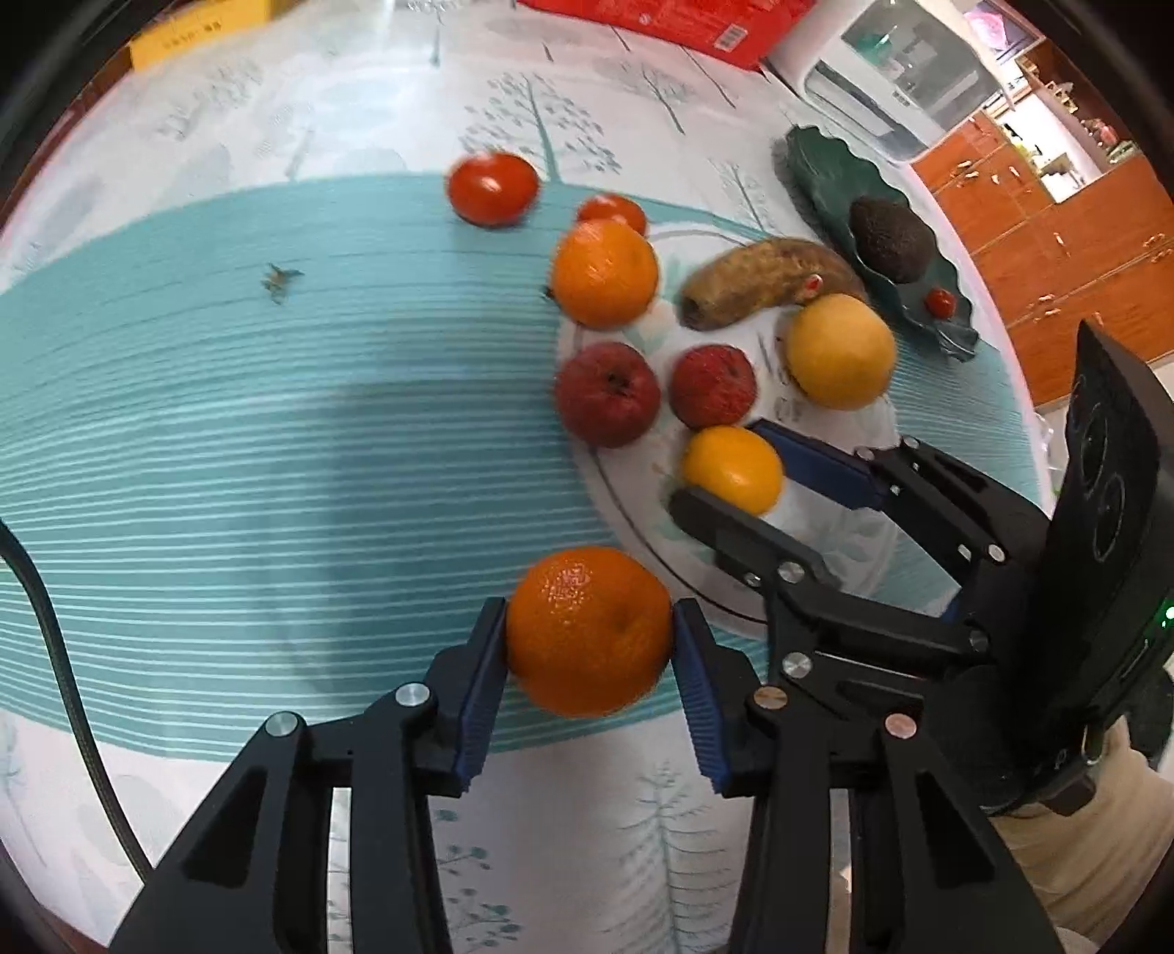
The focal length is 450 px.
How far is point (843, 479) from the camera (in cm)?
14.3
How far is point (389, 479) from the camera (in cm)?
12.9
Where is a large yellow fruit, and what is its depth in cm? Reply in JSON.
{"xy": [841, 349], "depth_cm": 15.9}
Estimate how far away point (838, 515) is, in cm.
18.8
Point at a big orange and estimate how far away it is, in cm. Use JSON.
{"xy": [588, 617], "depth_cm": 10.0}
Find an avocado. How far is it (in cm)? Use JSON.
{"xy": [894, 243], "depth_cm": 20.6}
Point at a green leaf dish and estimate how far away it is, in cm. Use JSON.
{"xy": [833, 177], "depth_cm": 27.2}
